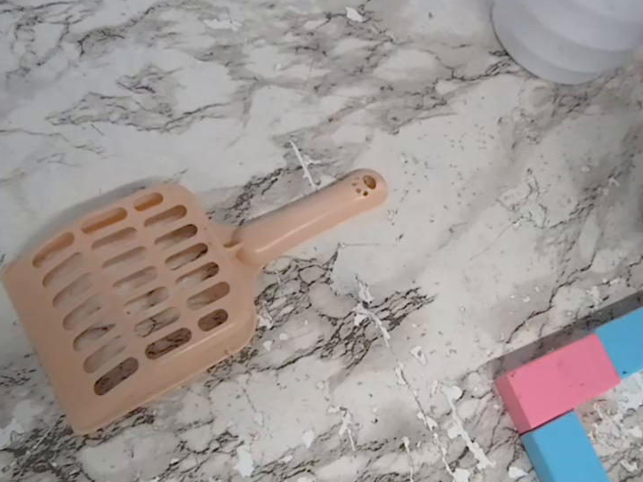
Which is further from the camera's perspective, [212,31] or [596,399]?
[212,31]

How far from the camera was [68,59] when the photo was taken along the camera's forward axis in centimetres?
35.4

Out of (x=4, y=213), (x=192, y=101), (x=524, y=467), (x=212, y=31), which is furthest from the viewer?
(x=212, y=31)

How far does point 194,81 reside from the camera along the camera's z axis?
0.360 m

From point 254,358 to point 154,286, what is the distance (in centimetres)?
5.7

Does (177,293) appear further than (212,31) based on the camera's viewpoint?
No

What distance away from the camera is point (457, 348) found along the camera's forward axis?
1.026 feet

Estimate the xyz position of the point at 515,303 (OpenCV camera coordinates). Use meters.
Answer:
(0.111, 0.034, 0.329)

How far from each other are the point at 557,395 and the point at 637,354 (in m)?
0.056

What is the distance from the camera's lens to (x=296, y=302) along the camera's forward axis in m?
0.311

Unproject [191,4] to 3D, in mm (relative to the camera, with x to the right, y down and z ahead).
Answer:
(-76, -132, 385)

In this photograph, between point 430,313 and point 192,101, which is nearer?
point 430,313

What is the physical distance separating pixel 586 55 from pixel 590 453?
22.4cm

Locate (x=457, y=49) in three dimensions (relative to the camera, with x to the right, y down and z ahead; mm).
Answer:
(92, -117, 403)

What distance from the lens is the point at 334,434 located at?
0.934 feet

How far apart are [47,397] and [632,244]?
33.3 cm

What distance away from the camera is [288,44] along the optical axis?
383 mm

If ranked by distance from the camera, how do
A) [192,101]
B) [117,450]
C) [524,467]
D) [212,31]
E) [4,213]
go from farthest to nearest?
[212,31]
[192,101]
[4,213]
[524,467]
[117,450]

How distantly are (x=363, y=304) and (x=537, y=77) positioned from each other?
203 mm

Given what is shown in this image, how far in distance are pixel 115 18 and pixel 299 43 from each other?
0.107m

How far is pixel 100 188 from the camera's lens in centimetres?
32.3

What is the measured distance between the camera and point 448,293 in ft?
1.069

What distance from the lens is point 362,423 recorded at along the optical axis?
0.947 ft
